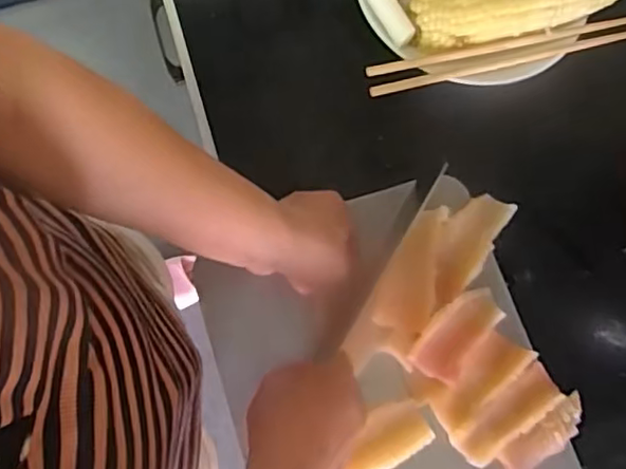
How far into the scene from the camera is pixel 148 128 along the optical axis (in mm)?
325

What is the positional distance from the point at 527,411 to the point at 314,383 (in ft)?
0.610

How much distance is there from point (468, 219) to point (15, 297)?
0.364 metres

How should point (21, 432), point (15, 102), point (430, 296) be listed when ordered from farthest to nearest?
point (430, 296) > point (15, 102) > point (21, 432)

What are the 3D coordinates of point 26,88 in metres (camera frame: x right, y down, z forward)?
(-0.132, -0.067, 0.277)

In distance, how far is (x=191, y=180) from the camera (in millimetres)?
347

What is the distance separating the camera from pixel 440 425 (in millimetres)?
493

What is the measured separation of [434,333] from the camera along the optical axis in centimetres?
49.1

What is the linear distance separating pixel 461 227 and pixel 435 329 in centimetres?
8.2

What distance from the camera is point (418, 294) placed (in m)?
0.494

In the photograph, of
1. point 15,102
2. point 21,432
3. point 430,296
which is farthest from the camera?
point 430,296

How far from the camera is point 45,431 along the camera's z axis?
0.878 feet

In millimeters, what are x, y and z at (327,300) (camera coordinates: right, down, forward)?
(9, 48, 494)

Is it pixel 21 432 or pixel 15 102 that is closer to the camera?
pixel 21 432

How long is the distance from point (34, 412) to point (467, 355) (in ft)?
1.075

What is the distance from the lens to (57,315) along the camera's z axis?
0.264 meters

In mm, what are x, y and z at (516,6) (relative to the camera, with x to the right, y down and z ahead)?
(157, -179, 489)

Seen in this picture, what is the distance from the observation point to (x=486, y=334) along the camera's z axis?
1.642 feet

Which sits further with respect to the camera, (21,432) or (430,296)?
(430,296)

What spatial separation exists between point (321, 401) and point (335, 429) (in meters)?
0.017

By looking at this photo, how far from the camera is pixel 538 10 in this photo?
492 millimetres

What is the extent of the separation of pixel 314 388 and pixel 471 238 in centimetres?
18.9

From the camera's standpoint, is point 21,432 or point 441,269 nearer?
point 21,432
